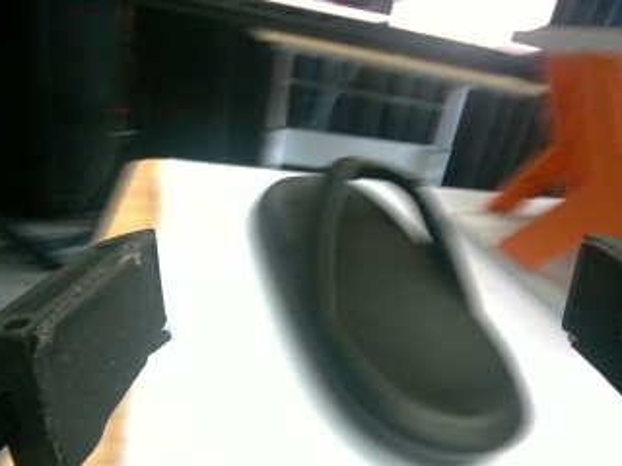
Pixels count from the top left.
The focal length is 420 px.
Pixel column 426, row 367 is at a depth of 0.174 metres.
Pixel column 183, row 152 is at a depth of 1.823 metres.
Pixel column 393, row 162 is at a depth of 1.889 metres.
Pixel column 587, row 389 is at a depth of 0.212 metres.
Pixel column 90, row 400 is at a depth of 0.068 metres.
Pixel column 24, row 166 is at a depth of 1.376 metres.
